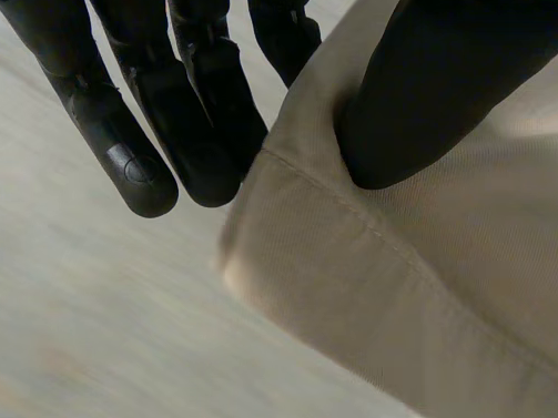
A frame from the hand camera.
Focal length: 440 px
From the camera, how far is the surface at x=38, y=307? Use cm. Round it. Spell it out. Forty-four centimetres
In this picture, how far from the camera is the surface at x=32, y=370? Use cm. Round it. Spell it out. Forty-three centimetres
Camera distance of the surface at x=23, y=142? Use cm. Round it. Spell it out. Forty-six centimetres
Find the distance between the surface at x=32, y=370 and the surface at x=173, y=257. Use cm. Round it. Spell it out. Eighteen centimetres
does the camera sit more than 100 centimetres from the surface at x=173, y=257 No
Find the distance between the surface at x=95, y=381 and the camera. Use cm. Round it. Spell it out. Forty-five centimetres
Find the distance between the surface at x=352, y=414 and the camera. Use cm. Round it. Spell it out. Fifty-one centimetres
